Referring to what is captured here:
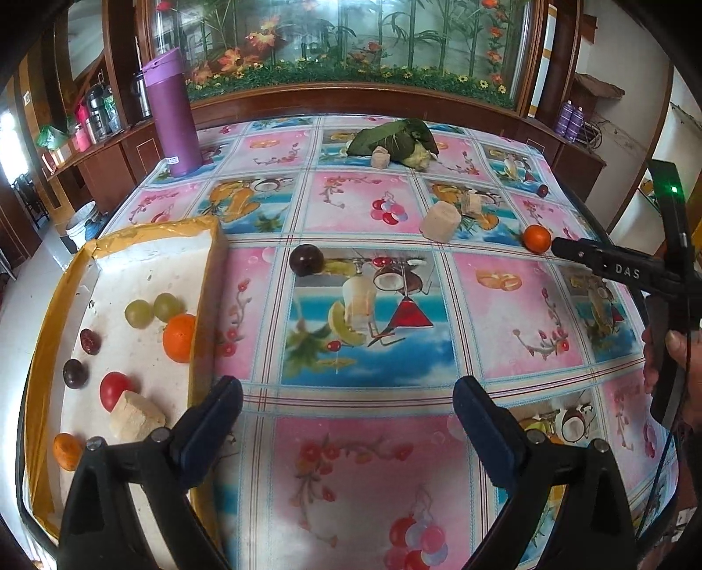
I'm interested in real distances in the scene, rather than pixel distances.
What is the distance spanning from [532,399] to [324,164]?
36.5 cm

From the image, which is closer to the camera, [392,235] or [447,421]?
[447,421]

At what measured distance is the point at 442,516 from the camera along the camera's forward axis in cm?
11.8

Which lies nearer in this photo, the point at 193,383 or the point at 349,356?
the point at 193,383

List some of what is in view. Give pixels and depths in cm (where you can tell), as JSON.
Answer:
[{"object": "dark plum", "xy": [306, 260], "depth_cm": 20.9}, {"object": "yellow-rimmed white tray", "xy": [205, 280], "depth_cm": 16.8}, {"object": "red tomato", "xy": [114, 390]}, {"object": "purple flask", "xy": [173, 116], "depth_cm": 26.6}]

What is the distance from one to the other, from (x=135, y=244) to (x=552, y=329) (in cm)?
41.6

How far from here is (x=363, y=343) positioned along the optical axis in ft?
0.617

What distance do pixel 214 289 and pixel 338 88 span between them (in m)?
1.115

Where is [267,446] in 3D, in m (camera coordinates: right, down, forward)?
(-0.049, 0.089, 0.144)

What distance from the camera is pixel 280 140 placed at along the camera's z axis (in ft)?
1.276

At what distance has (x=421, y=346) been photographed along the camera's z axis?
7.37 inches

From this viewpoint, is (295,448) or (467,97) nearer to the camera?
(295,448)

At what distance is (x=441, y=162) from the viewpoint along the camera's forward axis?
0.365 metres

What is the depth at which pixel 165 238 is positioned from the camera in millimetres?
216

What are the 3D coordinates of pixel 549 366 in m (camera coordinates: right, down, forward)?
(0.171, 0.054, 0.175)

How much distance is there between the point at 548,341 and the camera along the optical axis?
189 mm

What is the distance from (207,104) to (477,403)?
4.521 ft

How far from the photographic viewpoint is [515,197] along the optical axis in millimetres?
324
